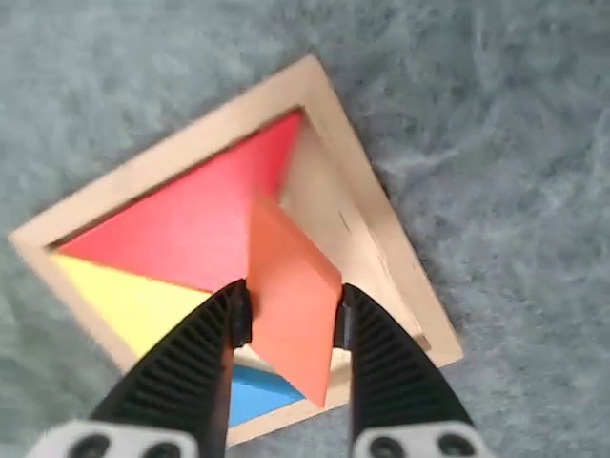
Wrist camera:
[request] Is point (44, 96) further away from the camera than the orange parallelogram at (287, 259)?
[reply] yes
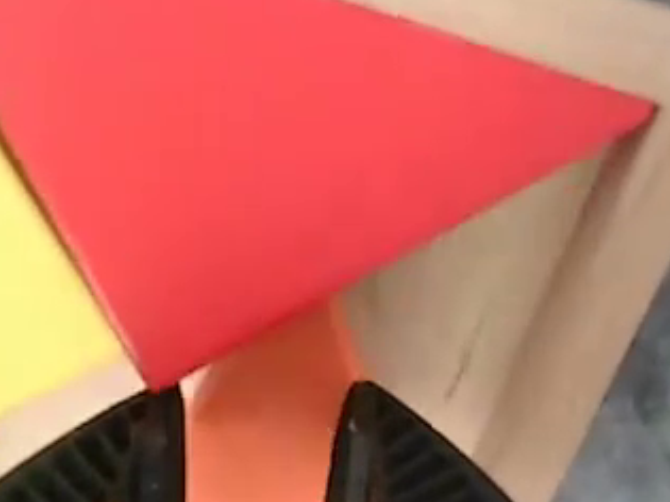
[request] Is point (281, 326) further away from the camera than point (49, 466)?
[reply] yes
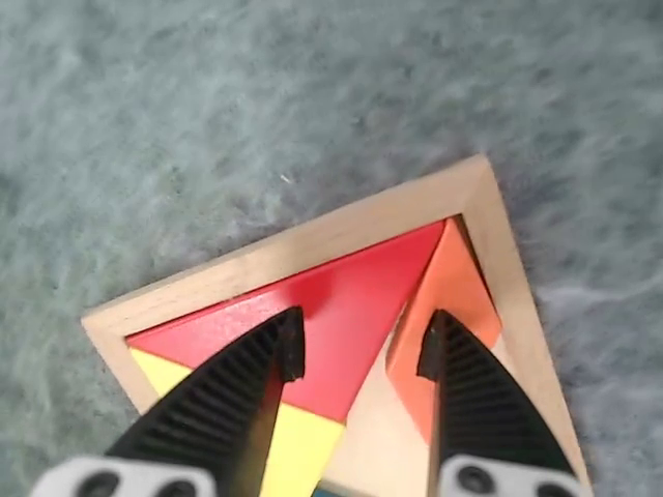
[request] Is point (254, 418) further away from the camera than point (266, 199)?
[reply] no
